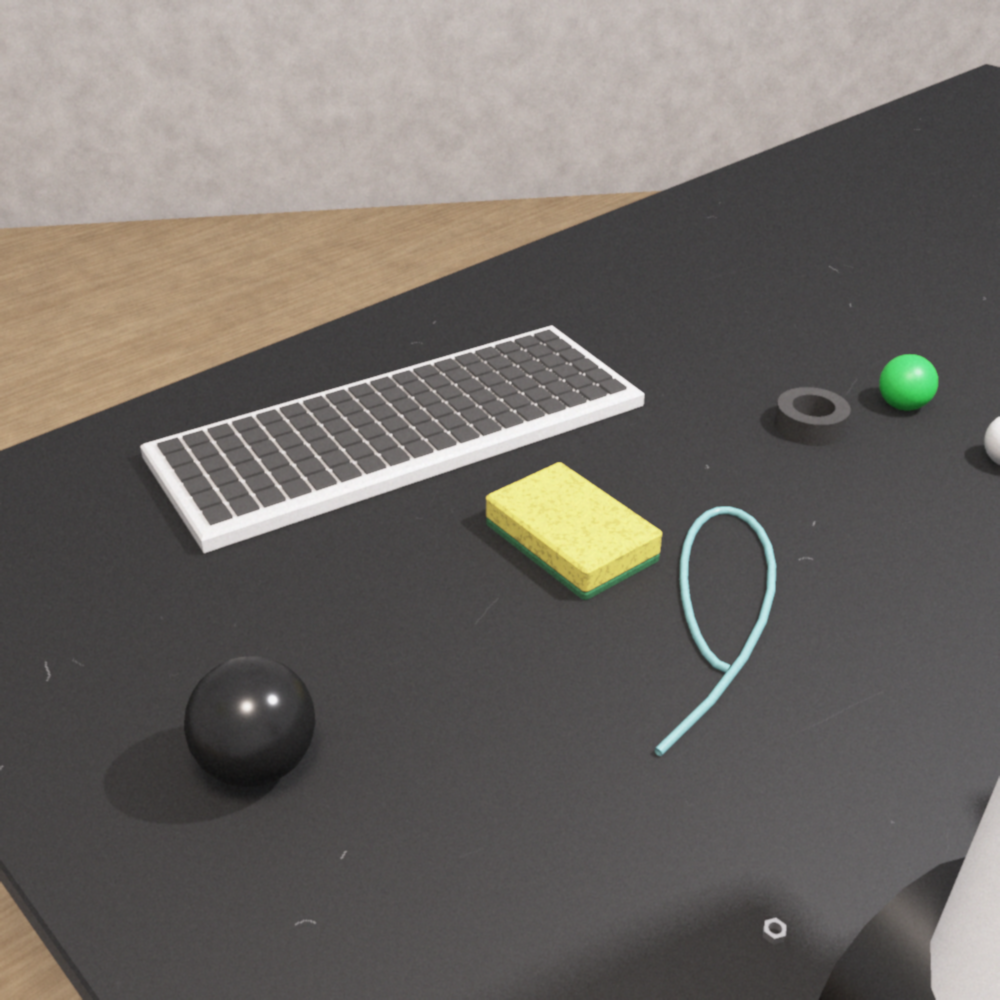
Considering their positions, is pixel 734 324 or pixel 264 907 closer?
pixel 264 907

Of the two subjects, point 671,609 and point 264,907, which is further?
point 671,609

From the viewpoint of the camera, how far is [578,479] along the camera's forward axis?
805mm

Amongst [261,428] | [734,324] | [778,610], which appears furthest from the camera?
[734,324]

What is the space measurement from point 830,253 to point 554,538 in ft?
1.854

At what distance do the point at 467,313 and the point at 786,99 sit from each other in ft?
8.928

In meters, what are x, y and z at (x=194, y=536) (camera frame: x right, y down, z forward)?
(-0.203, 0.024, 0.788)

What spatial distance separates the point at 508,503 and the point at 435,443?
0.099m

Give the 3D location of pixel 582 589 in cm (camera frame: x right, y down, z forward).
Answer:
(5.1, 5.6, 73.7)

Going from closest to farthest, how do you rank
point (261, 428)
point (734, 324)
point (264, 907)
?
point (264, 907), point (261, 428), point (734, 324)

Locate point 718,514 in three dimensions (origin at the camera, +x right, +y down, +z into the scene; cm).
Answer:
(15.0, 1.0, 81.4)

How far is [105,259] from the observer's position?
3147 mm

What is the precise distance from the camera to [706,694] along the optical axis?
67.7 cm

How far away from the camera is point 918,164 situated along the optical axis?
1354 mm

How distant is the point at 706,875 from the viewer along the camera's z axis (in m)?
0.578

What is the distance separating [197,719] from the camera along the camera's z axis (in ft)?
1.932

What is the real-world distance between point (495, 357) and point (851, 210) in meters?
0.507

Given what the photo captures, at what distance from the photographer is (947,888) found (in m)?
0.377

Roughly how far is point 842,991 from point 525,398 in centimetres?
58.5

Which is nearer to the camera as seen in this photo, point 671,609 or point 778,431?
point 671,609

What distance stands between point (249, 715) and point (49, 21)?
9.703 ft

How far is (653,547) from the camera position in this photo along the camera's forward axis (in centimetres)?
76.1

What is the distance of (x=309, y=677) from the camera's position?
0.687 metres
